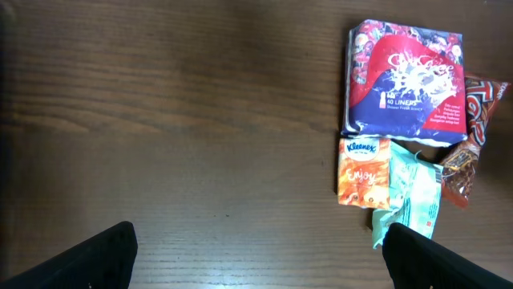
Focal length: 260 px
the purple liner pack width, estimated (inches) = 5
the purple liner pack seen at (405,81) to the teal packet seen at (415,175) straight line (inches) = 4
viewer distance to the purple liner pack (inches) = 10
